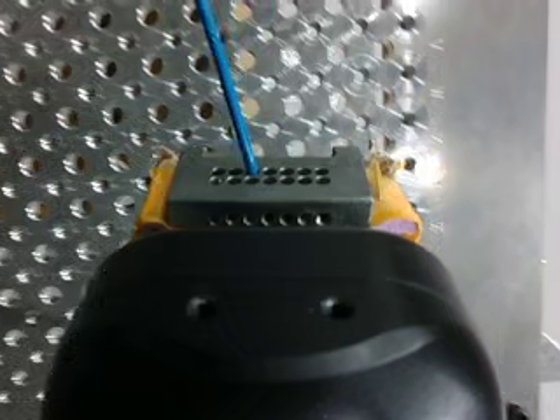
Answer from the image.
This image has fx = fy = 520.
Query: Quick one: depth of the dark connector at 268,200? No need to be exact.
Result: ~11 cm
Query: Tell me if the point at 499,147 is nearer to the camera than 40 cm.
Result: yes
Query: The point at 207,84 is how far from the camera? No need to be exact.
Result: ~23 cm
Query: The point at 207,84 to the dark connector at 268,200, how far? No need to be exact.
Result: ~13 cm
